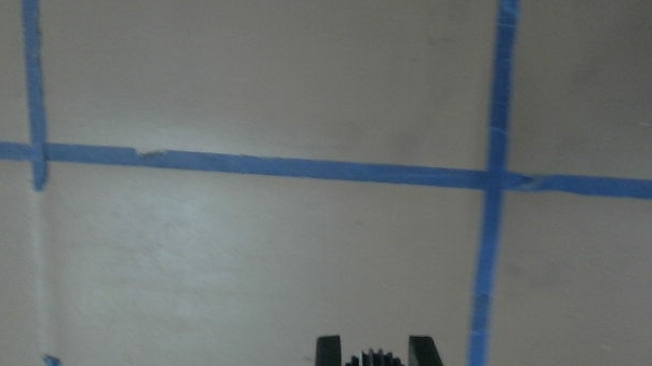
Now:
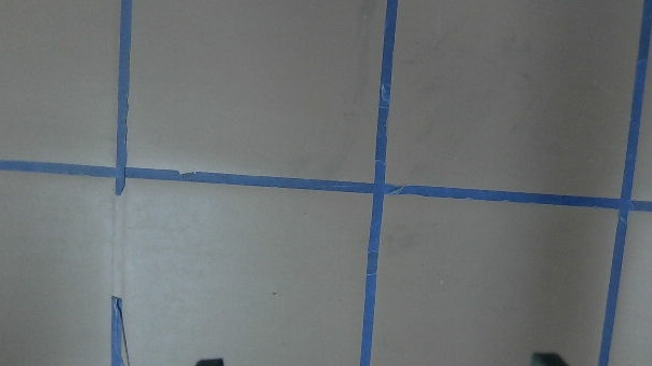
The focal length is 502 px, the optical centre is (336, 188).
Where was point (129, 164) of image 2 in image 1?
[51, 138]
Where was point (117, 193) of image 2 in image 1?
[36, 188]
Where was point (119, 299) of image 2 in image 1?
[56, 361]
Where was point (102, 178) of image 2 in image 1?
[9, 162]
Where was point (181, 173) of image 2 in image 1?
[139, 153]
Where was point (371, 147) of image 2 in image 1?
[483, 102]
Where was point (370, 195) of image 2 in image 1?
[479, 193]
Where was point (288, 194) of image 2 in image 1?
[328, 191]
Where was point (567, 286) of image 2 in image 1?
out of view
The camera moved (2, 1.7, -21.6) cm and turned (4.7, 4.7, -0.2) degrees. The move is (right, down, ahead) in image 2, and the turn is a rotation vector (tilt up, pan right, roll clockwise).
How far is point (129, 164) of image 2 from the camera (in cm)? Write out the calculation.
Match in image 1: (51, 138)
Lens distortion: small
Corrected for the turn = (51, 138) rotated by (-4.7, -4.7, 0.2) degrees = (-4, 177)
Shift in x = -4 - 129 = -133 px
Pixels from centre = -4 - 336 = -340 px
Depth = (focal length * move right - pixels from centre * move ahead) / shift = (502 * 2 - (-340) * (-21.6)) / (-133) = (1004 - 7344) / (-133) = -6340 / (-133) = 47.7 cm
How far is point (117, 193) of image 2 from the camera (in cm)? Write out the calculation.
Match in image 1: (36, 188)
Lens distortion: small
Corrected for the turn = (36, 188) rotated by (-4.7, -4.7, 0.2) degrees = (-24, 229)
Shift in x = -24 - 117 = -141 px
Pixels from centre = -24 - 336 = -360 px
Depth = (focal length * move right - pixels from centre * move ahead) / shift = (502 * 2 - (-360) * (-21.6)) / (-141) = (1004 - 7776) / (-141) = -6772 / (-141) = 48.0 cm
